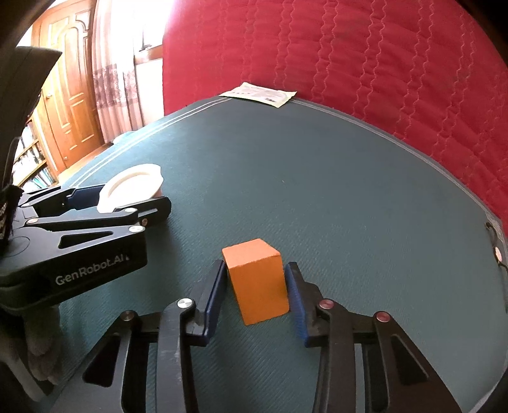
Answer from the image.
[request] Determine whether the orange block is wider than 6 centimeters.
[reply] no
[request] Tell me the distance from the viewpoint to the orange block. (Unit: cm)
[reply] 10.5
